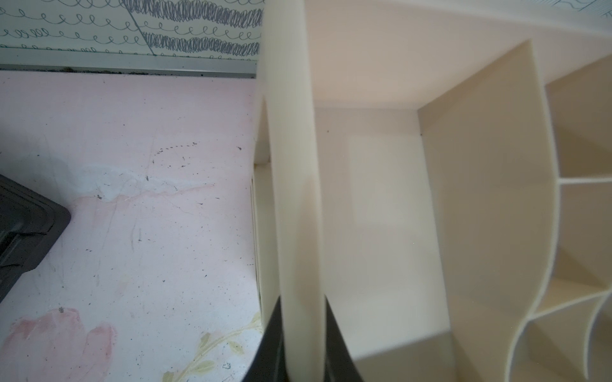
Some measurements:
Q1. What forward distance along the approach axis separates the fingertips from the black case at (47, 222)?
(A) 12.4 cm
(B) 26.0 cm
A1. A

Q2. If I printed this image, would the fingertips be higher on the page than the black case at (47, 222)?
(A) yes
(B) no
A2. B

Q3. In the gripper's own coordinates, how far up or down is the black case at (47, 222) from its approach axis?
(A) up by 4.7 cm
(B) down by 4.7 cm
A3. B

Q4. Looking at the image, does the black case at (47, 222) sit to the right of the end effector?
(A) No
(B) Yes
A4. A

